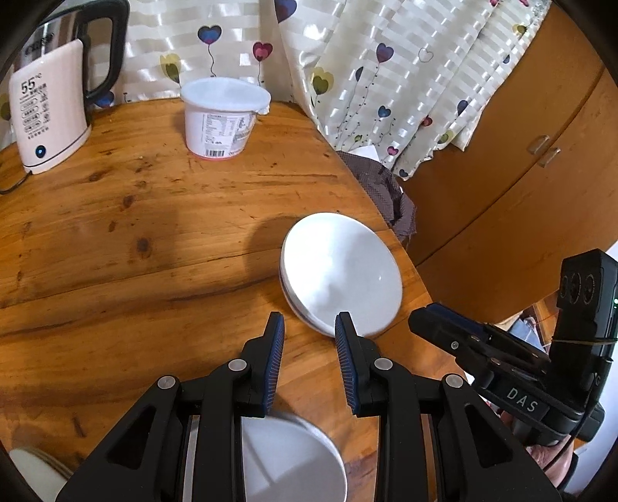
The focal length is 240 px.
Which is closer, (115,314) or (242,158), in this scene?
(115,314)

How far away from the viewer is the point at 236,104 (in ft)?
0.712

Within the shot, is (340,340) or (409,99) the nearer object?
(340,340)

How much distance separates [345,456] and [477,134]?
3.184ft

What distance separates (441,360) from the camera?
0.255m

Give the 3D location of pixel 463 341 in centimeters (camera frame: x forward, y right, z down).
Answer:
(11.6, 9.5, 5.1)

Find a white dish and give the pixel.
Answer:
(294, 459)

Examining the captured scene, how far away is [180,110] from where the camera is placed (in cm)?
32.0

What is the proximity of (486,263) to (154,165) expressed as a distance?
100.5cm

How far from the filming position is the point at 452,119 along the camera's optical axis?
0.580 m

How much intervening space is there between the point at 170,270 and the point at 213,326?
0.065 metres

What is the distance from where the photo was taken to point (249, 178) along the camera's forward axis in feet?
0.943

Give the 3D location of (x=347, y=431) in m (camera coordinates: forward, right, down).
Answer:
(0.173, 0.037, 0.159)

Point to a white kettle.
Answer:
(46,111)

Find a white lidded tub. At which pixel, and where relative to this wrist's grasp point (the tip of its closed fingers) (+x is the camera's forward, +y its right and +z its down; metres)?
(222, 115), offset (0.090, -0.096, -0.196)

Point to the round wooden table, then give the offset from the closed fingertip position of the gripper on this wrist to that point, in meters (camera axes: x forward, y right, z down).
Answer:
(135,231), offset (0.061, -0.172, -0.062)

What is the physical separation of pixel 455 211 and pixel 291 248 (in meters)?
0.854

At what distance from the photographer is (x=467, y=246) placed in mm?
767

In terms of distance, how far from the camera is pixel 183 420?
0.060 metres

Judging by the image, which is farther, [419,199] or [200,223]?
[419,199]

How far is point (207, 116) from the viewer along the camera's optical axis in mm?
217
